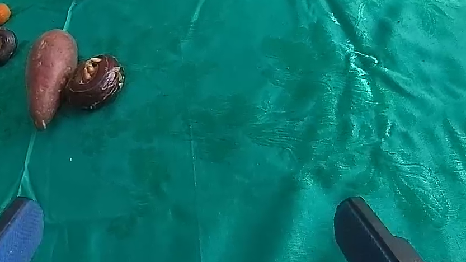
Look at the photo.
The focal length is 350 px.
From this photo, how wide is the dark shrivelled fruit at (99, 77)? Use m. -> Close to 0.047 m.
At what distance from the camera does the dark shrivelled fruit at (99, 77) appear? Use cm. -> Close to 23.2 cm.
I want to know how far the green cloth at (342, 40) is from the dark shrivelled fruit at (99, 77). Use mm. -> 168 mm or so.
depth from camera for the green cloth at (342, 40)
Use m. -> 0.214 m, roughly.
